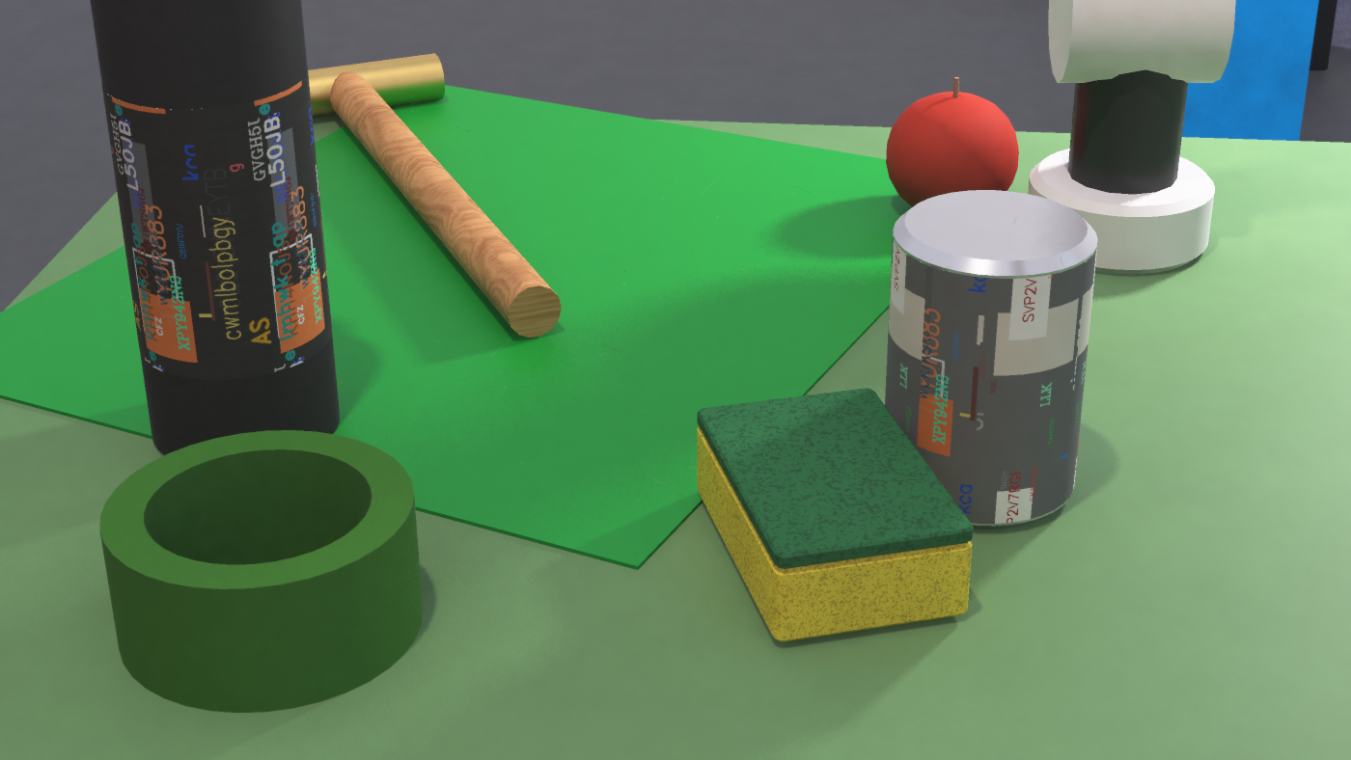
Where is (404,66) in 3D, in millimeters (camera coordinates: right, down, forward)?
(-155, -180, 1168)

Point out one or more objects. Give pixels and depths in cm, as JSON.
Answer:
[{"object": "sponge", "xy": [832, 514], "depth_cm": 70.2}, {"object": "can", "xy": [992, 347], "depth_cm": 72.5}]

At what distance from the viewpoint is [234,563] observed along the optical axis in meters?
0.740

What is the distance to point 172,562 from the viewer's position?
0.658 meters

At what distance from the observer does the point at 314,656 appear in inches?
26.08

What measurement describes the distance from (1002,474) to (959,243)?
0.088 m

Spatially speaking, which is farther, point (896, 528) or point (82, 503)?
point (82, 503)

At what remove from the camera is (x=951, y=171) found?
3.248 ft

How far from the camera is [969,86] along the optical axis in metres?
3.291

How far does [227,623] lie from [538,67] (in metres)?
2.802

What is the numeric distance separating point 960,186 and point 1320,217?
0.190 metres

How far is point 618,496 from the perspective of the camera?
785 mm

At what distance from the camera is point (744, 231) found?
1.013 metres

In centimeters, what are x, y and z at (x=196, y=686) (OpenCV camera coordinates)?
(-15.6, 10.0, 66.4)

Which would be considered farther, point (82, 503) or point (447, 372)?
point (447, 372)

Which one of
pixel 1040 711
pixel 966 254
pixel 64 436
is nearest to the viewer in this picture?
pixel 1040 711

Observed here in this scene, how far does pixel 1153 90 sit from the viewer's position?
3.093 feet

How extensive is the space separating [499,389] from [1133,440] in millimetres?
264
